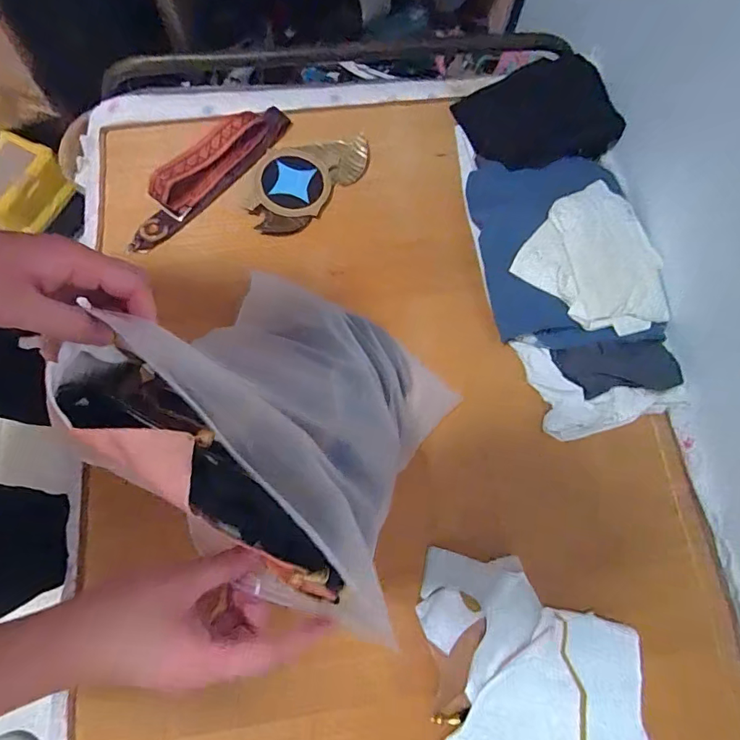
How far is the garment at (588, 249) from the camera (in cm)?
62.9
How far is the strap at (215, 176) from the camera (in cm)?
68.5
